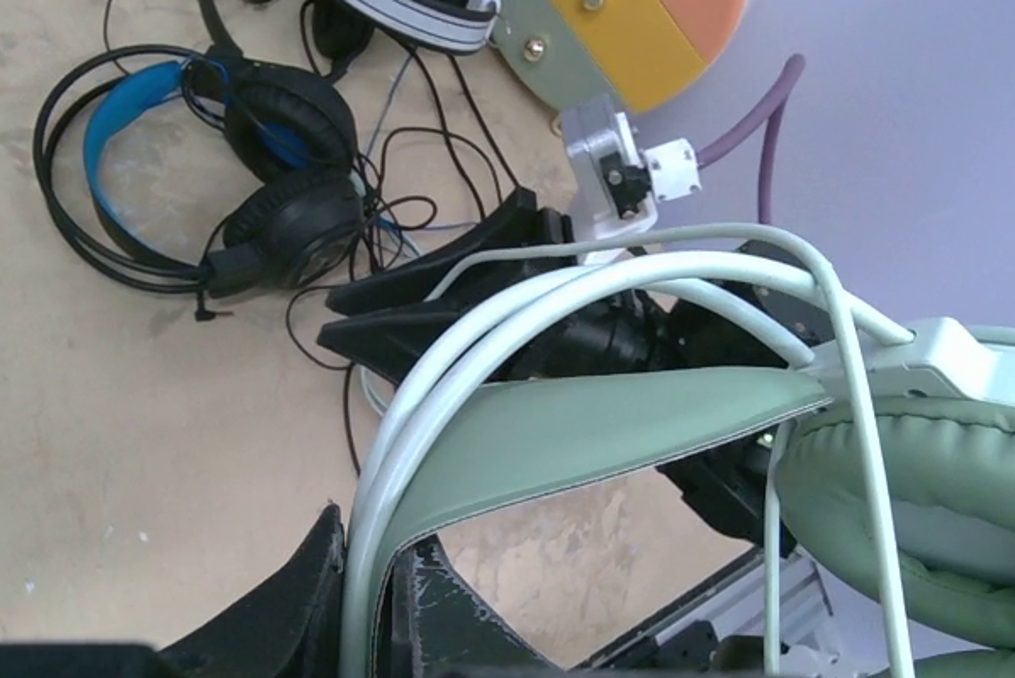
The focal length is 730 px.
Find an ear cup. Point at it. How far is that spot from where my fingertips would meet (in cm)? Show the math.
Where the fingertips would meet: pixel (385, 521), depth: about 14.8 cm
Ear cup: pixel (284, 102), depth: about 50.3 cm
Ahead = object depth - fingertip depth = 50.3 - 14.8 = 35.5 cm
Right of the fingertips: about -8.9 cm
Down from the fingertips: about -22.9 cm
Straight-line distance = sqrt(ahead^2 + right^2 + down^2) = sqrt(35.5^2 + (-8.9)^2 + (-22.9)^2) = 43.2 cm
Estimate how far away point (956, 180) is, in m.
0.630
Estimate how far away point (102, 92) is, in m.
0.529
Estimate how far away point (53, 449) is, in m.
0.465
